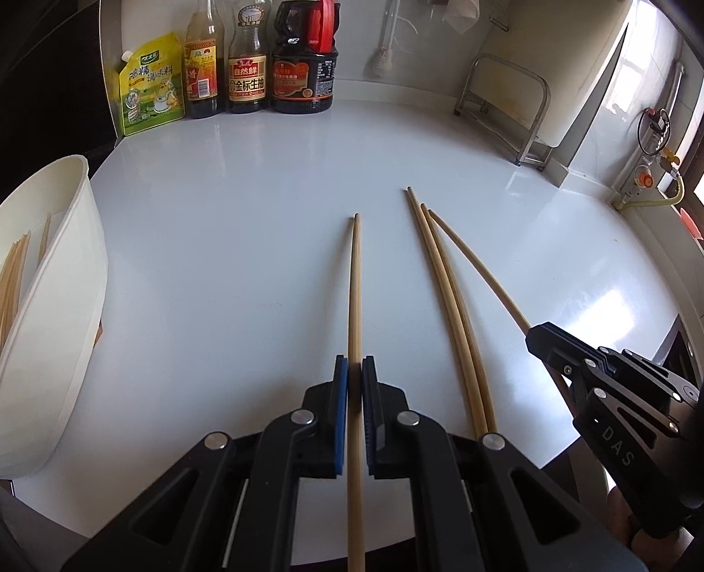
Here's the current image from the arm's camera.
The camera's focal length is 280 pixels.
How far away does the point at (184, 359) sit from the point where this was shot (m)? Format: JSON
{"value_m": 0.136}

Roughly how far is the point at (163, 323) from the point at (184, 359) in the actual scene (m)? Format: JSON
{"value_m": 0.031}

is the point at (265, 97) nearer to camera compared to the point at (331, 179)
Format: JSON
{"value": false}

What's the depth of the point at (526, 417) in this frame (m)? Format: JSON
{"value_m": 0.140}

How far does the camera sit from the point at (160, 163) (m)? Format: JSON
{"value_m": 0.257}

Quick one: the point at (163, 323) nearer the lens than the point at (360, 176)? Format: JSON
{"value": true}

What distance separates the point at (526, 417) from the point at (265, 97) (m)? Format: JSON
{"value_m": 0.509}

